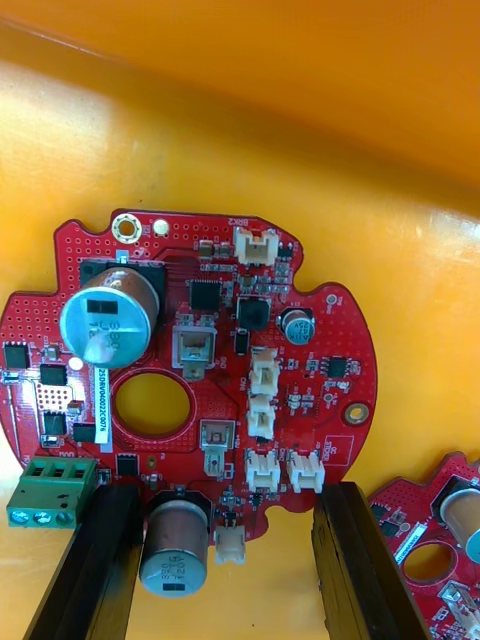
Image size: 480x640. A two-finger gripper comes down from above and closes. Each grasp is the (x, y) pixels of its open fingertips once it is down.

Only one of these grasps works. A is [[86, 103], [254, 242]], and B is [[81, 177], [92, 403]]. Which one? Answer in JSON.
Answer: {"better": "B", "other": "misses"}

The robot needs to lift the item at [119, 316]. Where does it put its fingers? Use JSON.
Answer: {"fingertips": [[36, 248], [197, 354]]}

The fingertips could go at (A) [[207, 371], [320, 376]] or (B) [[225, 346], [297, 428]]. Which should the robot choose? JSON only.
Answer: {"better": "A", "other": "slips"}

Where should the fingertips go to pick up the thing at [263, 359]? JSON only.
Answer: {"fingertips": [[201, 387], [323, 391]]}

